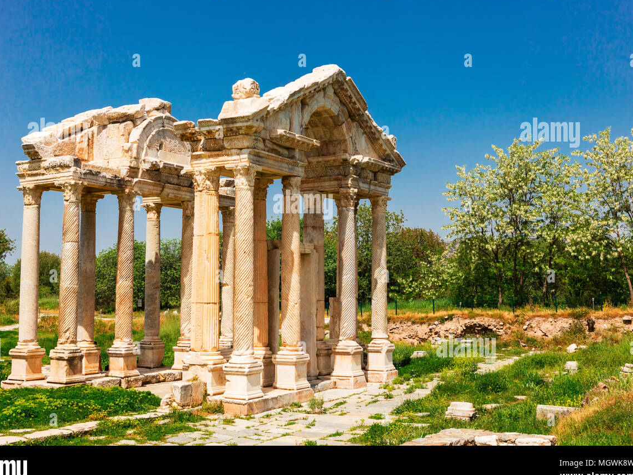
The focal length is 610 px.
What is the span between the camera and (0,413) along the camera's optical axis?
12.3 m

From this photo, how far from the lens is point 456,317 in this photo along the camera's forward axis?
32258 millimetres

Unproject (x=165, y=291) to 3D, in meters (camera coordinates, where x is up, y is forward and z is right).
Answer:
(-4.61, 51.81, -12.98)

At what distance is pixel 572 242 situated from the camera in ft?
107

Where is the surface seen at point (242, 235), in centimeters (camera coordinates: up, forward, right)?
(5, 1398, -172)

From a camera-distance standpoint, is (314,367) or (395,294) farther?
(395,294)

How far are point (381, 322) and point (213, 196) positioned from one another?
7574 millimetres

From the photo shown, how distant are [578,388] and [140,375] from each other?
489 inches

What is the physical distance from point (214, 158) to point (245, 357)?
4.74 m

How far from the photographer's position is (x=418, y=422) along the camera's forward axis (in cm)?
1261

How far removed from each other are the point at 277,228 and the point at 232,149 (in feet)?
139

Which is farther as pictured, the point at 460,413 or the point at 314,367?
the point at 314,367

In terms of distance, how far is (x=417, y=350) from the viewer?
27.6 meters

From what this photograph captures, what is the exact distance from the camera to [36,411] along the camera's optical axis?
41.1 feet

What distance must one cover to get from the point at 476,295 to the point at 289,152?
25488 millimetres

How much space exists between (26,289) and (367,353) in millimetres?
10359

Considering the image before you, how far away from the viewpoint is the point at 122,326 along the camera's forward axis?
1857 cm

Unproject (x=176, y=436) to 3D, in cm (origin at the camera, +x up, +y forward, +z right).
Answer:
(-376, 1142, -264)

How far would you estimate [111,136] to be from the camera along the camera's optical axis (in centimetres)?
1890

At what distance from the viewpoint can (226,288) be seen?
1542 cm

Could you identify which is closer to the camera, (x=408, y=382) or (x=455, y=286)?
(x=408, y=382)
